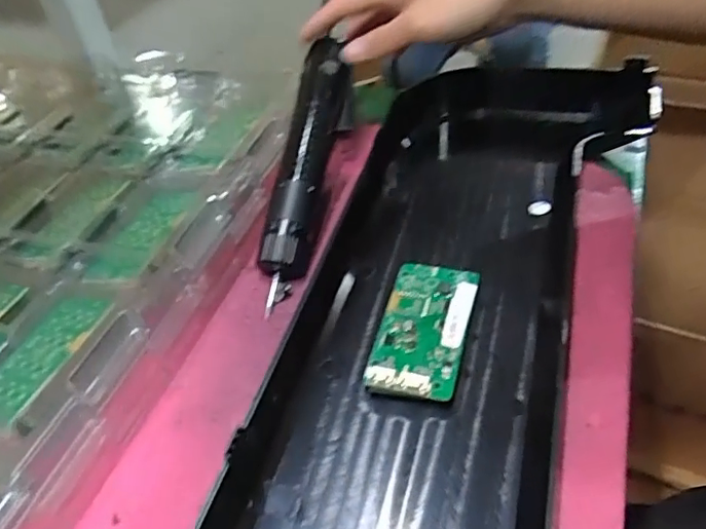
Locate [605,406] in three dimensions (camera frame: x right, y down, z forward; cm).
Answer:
(12.6, 7.1, 30.9)

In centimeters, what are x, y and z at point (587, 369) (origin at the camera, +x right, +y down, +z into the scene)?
(12.4, 5.6, 32.7)

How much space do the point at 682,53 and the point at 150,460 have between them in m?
0.444

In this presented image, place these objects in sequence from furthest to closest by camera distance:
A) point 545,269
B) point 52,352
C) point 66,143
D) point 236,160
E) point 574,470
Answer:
point 66,143 > point 236,160 > point 545,269 > point 52,352 > point 574,470

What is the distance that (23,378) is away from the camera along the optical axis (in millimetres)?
319

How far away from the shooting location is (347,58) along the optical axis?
42.1cm

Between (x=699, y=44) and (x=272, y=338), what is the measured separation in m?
0.358

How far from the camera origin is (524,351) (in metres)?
0.342

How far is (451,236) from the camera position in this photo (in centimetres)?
41.0

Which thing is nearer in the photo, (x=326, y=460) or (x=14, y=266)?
(x=326, y=460)

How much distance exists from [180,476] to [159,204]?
0.669ft

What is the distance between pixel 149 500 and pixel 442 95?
0.369 m

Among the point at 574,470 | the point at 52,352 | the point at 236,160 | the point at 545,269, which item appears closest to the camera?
the point at 574,470

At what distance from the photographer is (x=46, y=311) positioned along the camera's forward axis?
0.362 m

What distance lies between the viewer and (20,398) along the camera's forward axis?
12.12 inches

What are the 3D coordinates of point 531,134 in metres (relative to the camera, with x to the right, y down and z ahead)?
(0.146, -0.107, 0.498)

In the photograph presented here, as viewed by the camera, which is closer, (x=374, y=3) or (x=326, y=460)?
(x=326, y=460)

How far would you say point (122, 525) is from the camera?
0.288m

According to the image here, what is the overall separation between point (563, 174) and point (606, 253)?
0.067m

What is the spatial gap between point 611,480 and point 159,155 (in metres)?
0.376

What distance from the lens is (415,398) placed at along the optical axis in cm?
31.8

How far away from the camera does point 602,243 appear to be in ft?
1.291

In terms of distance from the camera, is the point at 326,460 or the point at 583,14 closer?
the point at 326,460
